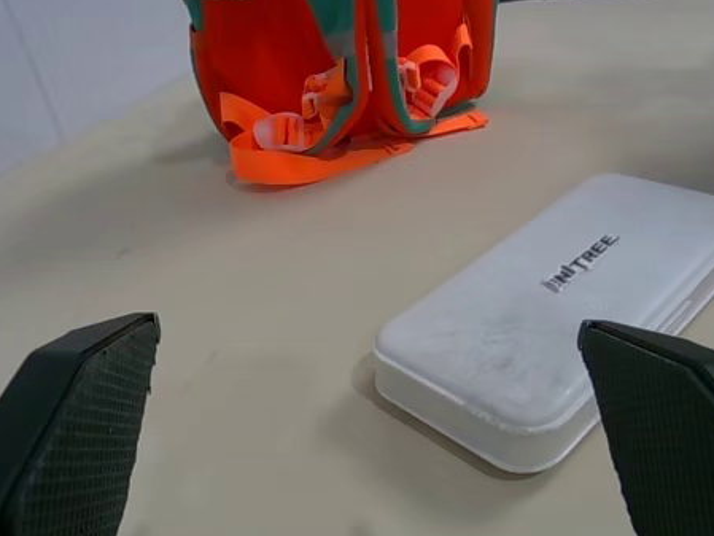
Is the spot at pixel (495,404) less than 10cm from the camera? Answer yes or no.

No.

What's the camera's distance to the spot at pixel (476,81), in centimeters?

44cm.

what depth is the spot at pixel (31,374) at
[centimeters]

7cm.

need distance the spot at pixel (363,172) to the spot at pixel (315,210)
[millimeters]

54mm.

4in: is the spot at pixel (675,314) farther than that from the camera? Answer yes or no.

Yes.

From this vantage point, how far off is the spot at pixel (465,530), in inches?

7in.

